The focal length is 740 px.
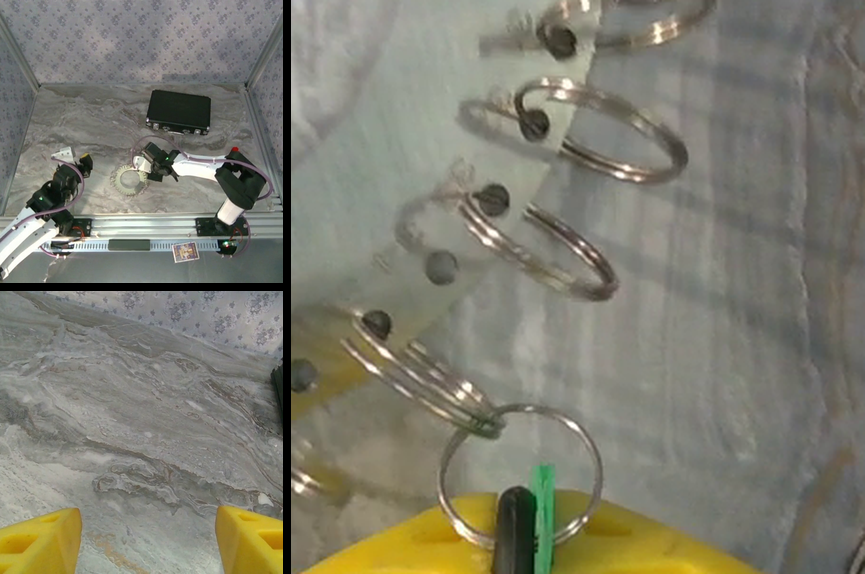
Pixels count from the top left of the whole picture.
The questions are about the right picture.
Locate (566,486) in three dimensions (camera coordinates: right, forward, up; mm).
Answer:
(-2, 111, -29)

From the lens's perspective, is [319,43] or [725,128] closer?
[319,43]

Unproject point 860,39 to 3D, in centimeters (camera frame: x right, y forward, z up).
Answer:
(4.3, 11.7, 3.8)

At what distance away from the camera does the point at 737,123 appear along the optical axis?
112 mm

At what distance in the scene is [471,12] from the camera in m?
0.096

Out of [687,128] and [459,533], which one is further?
[687,128]

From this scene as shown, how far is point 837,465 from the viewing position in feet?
0.419

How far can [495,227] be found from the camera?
0.102 m

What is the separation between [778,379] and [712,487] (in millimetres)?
20

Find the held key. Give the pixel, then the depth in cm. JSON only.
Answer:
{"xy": [516, 535], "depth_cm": 7.8}

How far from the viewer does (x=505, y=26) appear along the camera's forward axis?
9.8 cm

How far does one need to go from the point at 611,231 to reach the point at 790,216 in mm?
30

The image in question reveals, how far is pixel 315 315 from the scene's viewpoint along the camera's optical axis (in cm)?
9.5

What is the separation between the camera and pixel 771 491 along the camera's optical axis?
0.124 m

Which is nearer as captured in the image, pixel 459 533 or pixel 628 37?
pixel 459 533

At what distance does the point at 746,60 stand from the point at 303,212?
6.7cm

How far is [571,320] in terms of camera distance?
0.353 feet
